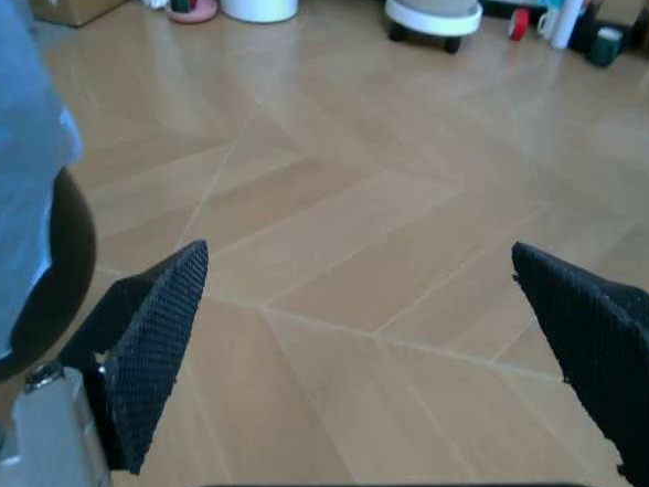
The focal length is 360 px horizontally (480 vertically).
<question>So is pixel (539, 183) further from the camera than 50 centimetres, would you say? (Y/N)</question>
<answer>Y</answer>
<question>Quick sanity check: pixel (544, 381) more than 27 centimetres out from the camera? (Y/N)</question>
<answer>Y</answer>
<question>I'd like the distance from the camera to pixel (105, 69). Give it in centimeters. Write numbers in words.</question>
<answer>One hundred sixteen centimetres</answer>
